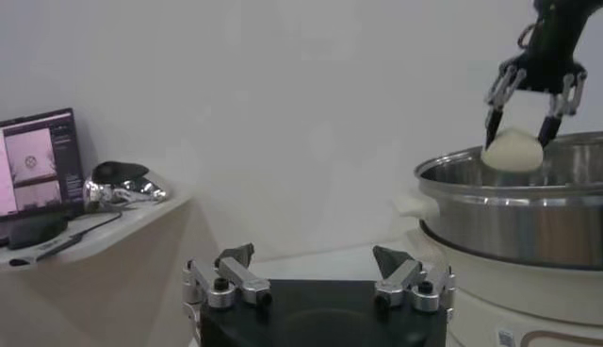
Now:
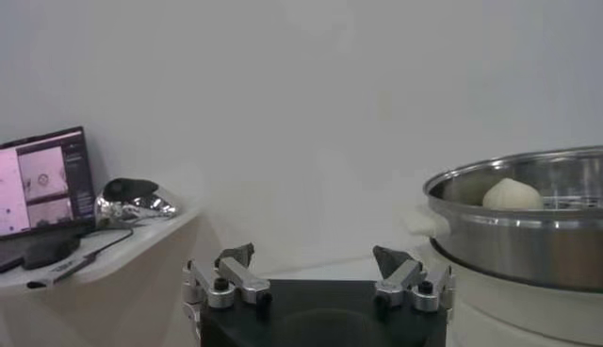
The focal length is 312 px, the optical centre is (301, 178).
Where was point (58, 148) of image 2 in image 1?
[47, 130]
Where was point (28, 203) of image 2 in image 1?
[15, 185]
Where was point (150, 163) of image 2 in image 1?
[141, 147]
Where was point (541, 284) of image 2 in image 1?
[527, 263]
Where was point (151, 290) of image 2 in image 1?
[140, 276]
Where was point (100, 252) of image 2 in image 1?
[87, 232]
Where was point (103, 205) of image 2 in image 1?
[92, 188]
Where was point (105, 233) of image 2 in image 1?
[94, 216]
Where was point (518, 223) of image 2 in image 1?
[507, 201]
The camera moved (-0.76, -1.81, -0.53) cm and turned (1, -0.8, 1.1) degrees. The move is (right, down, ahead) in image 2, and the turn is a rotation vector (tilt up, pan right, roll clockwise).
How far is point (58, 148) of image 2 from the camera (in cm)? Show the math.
Match in image 1: (47, 130)
Lens distortion: small
With the camera's turn undone = (47, 130) rotated by (-1, 0.8, -1.1) degrees = (54, 141)
Disparity in y = 141 - 148 = -7 px, too small to triangulate
Depth ≈ 78.5 cm
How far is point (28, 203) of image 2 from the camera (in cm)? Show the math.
Match in image 1: (15, 185)
Lens distortion: small
With the camera's turn undone = (15, 185) rotated by (-1, 0.8, -1.1) degrees = (23, 196)
Disparity in y = 196 - 203 = -7 px, too small to triangulate
Depth ≈ 79.6 cm
